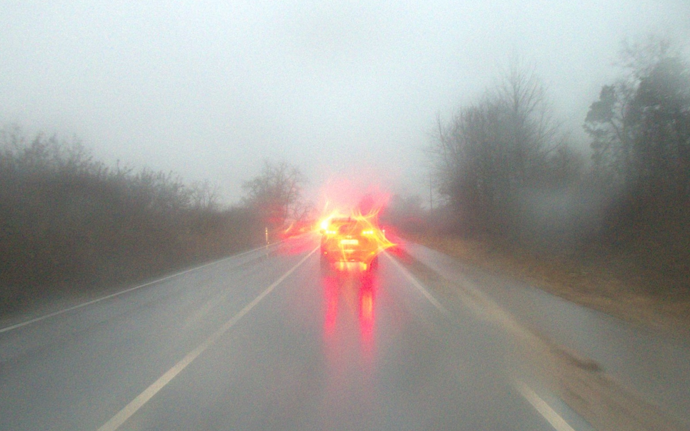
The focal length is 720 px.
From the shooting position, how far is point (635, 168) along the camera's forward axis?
3294cm

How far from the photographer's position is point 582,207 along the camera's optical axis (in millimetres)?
37243

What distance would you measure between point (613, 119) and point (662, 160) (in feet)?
13.7

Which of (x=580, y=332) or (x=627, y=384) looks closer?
(x=627, y=384)

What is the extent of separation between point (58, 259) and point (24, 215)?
1764 millimetres

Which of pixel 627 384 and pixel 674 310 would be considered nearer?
pixel 627 384

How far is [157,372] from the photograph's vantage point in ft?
22.2

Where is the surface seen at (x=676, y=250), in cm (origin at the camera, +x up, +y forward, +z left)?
(-73, 1571, -734)

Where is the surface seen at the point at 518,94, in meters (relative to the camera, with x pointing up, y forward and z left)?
(8.38, 51.96, -12.64)

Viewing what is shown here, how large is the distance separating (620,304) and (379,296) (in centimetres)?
759

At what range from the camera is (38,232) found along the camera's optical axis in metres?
23.4

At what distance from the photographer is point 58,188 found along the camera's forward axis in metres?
31.2

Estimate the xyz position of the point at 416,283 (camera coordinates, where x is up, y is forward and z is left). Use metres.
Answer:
(-1.59, 17.62, -1.76)

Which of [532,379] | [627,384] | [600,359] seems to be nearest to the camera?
[532,379]

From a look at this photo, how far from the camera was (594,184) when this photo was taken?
109 ft

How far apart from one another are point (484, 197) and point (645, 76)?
29.9 meters

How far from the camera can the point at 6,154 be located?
2093 cm

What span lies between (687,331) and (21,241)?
19.7 meters

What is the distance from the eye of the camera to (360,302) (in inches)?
812

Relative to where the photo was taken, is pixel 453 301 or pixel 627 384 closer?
pixel 627 384

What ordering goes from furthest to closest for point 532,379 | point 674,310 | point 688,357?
point 674,310 > point 688,357 > point 532,379

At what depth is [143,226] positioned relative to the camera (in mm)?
33345

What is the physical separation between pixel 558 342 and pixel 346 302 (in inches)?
441
